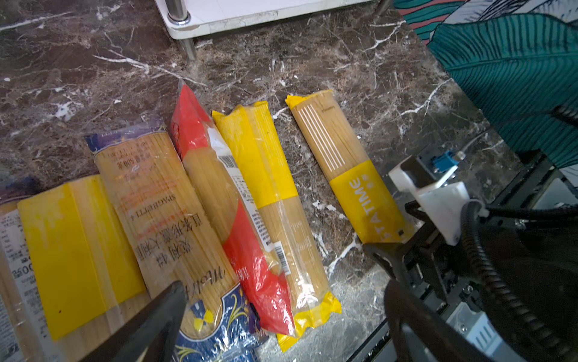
(1) Should a hand pushing the pasta pack at (173, 239) toward the gripper rest on its right side, camera's view?
Solution: No.
(2) If the gripper and the pasta pack at (173, 239) were listed in the camera's left-to-right order, would the pasta pack at (173, 239) come first?
Solution: Yes.
(3) Sweeping right in the camera image, does the gripper travel toward or away from the red-ended pack at (209, 163)?
Solution: Away from.
